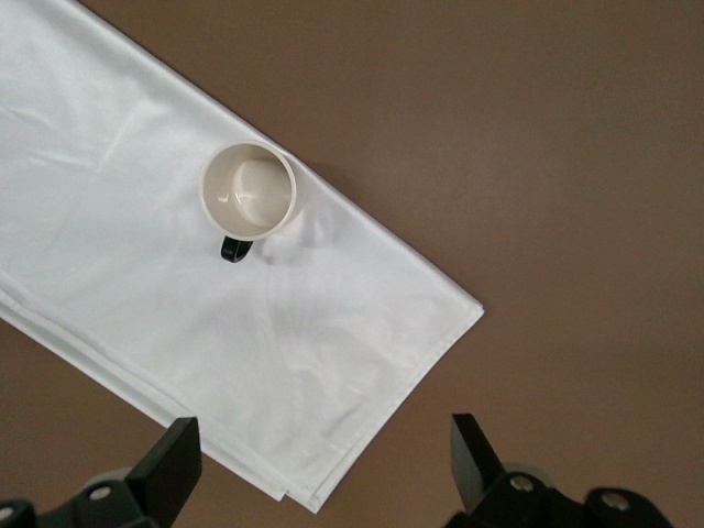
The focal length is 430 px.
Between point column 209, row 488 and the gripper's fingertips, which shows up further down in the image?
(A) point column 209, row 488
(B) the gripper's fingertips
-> A
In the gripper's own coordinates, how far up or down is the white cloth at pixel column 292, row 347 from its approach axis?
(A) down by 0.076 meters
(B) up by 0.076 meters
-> A
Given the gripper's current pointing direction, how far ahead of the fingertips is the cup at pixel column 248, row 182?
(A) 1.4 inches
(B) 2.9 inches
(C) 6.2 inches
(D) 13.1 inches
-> D
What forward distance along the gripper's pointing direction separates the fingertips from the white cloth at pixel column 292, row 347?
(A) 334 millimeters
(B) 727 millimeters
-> A
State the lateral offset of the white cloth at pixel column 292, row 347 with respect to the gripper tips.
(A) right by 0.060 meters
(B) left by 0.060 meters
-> B
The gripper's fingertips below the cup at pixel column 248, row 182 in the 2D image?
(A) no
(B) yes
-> B
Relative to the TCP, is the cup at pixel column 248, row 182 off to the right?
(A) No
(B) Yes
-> A
